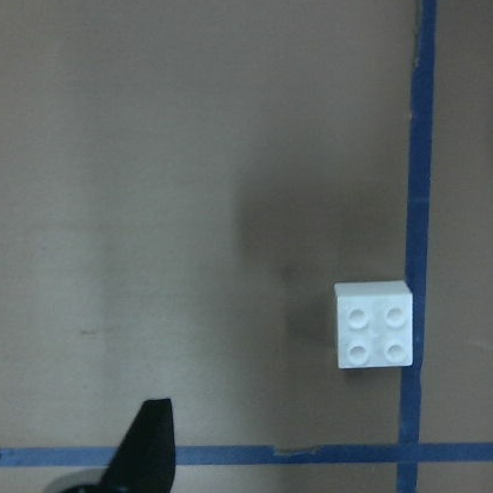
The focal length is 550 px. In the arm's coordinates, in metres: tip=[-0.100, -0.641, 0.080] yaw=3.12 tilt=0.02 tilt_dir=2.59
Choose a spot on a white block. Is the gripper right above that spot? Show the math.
White block: pixel (374, 311)
Where the gripper would land: (318, 314)
Gap right in the image ≈ 0.023 m
Gap up in the image ≈ 0.006 m
Image right, in the arm's axes = (cos(yaw), sin(yaw)) = (cos(3.12), sin(3.12)) = (-1.000, 0.022)
Image up, in the arm's axes = (-sin(yaw), cos(yaw)) = (-0.022, -1.000)
Move = gap right · image right + gap up · image up = 0.023 · (-1.000, 0.022) + 0.006 · (-0.022, -1.000) = (-0.023, -0.005) m
Goal = tip + move = (-0.100, -0.641) + (-0.023, -0.005) = (-0.123, -0.646) m
Distance to move = √((-0.023)² + (-0.005)²) = 0.024 m
Lined up (within 0.02 m)? 0.024 ≥ 0.02, so no
